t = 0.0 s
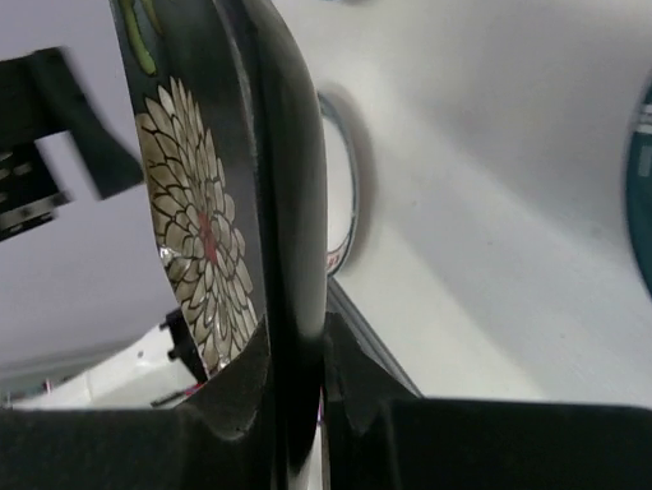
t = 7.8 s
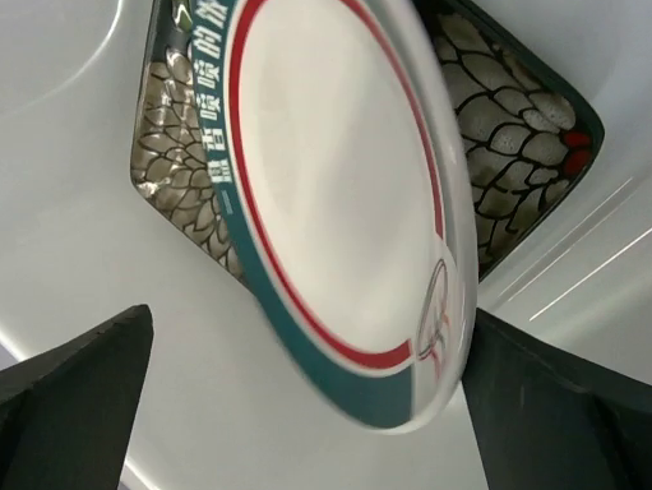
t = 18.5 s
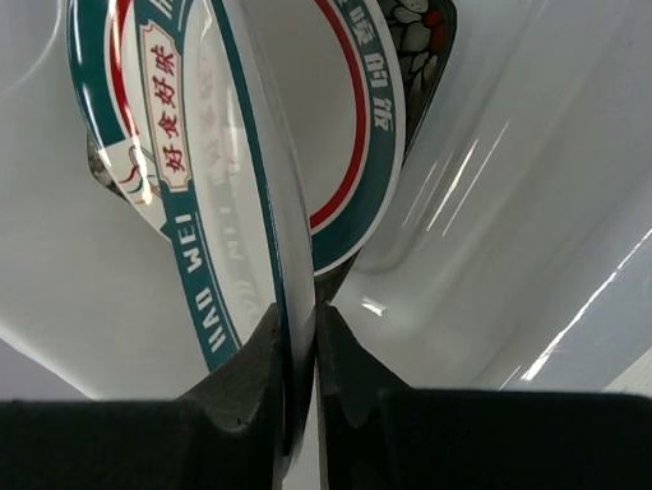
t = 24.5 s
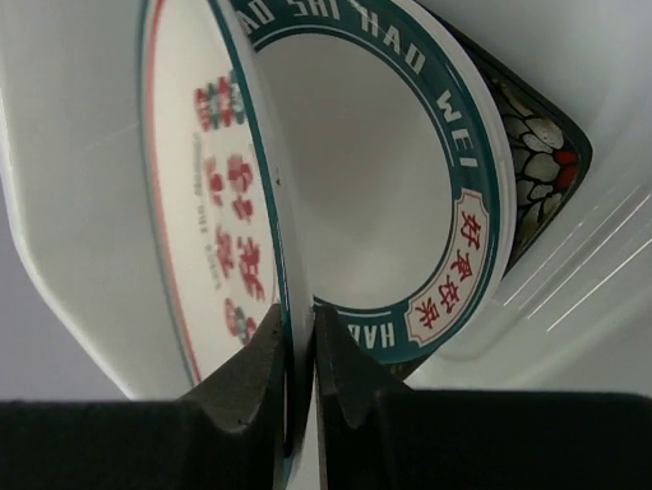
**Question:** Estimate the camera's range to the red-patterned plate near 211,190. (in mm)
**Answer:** 206 mm.

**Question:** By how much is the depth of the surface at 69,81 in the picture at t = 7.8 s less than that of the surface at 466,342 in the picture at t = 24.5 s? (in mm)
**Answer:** 52 mm.

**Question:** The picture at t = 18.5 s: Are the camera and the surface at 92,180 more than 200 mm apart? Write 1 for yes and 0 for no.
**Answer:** 1

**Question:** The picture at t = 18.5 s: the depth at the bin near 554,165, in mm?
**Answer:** 238 mm.

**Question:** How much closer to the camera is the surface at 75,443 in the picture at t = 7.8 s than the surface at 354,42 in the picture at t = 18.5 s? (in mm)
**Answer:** 84 mm.

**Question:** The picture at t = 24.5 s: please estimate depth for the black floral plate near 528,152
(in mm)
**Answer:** 208 mm.

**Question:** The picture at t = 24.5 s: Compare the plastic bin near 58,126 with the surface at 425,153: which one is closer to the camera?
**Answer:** The surface at 425,153.

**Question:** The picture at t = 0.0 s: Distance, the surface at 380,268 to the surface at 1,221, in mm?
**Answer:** 305 mm.

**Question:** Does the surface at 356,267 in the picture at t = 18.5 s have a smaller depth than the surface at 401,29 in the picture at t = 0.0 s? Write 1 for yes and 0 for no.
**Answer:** 1

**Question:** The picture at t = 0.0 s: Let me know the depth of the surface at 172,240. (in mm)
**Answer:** 273 mm.

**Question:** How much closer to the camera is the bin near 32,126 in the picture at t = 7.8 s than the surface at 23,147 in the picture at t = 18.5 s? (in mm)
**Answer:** 52 mm.

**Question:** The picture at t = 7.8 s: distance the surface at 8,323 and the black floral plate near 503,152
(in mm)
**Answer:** 258 mm.

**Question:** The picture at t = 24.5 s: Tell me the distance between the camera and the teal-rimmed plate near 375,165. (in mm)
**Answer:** 252 mm.

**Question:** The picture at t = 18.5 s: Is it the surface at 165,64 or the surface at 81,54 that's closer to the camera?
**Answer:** The surface at 165,64.

